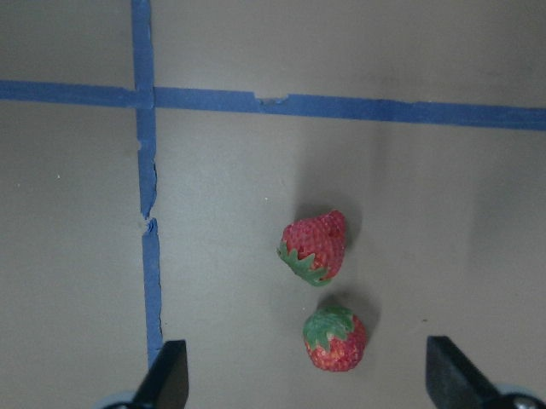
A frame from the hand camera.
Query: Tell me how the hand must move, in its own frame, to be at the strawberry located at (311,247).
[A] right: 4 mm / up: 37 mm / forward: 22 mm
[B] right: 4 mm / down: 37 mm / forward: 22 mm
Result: A
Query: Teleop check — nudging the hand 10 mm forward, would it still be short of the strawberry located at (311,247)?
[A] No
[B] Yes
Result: B
